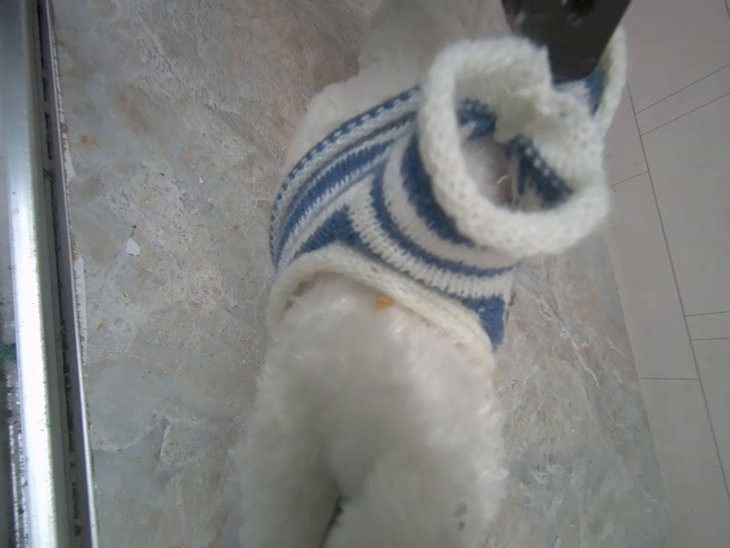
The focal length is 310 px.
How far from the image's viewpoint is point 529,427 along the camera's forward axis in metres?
0.324

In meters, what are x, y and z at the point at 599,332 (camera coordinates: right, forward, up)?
(0.366, 0.461, -0.086)

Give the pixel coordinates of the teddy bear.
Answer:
(371,402)

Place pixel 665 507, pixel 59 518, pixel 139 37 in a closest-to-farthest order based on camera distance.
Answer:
pixel 59 518, pixel 139 37, pixel 665 507

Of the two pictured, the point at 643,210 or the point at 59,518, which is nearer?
the point at 59,518

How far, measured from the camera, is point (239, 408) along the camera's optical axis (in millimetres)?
183

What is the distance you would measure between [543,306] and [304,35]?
1.238 ft

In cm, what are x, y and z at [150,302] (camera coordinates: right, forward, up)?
(-11.8, 17.3, -1.5)

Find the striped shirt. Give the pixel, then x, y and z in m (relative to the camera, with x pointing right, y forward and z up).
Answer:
(380, 227), at (0.004, 0.070, 0.009)

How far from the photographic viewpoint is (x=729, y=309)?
44.5 cm

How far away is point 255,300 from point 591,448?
46.0 centimetres

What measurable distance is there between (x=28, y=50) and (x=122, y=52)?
0.040 m

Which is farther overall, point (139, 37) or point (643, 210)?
point (643, 210)

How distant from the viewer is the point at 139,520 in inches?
5.90

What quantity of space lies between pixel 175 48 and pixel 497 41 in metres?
0.230

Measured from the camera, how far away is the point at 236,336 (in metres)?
0.191

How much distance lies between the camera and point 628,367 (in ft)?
1.628

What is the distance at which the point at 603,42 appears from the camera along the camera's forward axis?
7.8cm

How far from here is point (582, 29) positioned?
0.256ft
